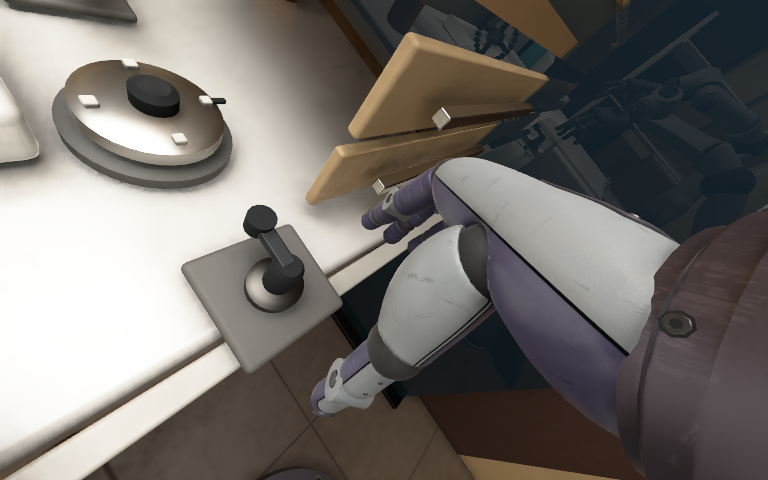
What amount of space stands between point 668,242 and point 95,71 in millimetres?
377

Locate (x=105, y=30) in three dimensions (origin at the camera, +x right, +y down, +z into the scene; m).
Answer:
(-0.304, -0.228, 0.296)

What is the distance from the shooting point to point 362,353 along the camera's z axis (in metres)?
0.11

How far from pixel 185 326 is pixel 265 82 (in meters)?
0.35

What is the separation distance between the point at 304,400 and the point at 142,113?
1067 mm

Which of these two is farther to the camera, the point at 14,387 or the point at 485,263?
the point at 14,387

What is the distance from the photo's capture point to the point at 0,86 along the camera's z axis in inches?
7.21

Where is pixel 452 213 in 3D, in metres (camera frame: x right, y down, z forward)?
(0.026, -0.010, 0.101)

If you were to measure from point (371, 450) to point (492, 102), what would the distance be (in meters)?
1.25

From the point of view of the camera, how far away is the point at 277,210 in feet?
1.03

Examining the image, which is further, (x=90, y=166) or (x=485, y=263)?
(x=90, y=166)

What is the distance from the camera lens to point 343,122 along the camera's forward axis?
46.1cm

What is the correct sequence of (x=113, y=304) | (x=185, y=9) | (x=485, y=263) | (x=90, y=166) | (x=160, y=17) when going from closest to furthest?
(x=485, y=263) → (x=113, y=304) → (x=90, y=166) → (x=160, y=17) → (x=185, y=9)

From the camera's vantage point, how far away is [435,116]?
25.6 centimetres

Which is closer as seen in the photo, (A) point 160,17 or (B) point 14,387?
(B) point 14,387

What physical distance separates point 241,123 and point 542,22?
14.50 inches

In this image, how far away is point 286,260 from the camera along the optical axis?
22.2 centimetres

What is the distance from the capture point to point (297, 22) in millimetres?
522

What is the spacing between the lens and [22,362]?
16.8cm

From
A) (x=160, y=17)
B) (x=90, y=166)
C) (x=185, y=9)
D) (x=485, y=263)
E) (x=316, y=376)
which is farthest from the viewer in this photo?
(x=316, y=376)

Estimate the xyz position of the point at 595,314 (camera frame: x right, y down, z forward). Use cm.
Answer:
(3.8, 1.3, 4.9)

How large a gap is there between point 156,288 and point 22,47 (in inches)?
10.08

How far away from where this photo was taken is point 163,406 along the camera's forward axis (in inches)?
7.56
